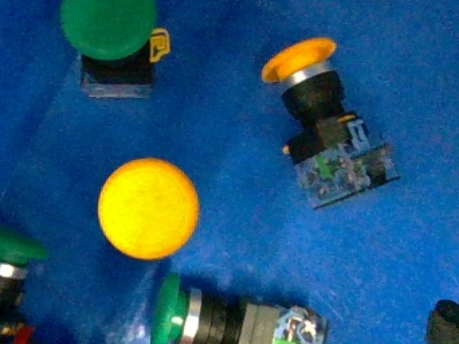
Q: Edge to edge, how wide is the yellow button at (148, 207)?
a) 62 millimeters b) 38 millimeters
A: b
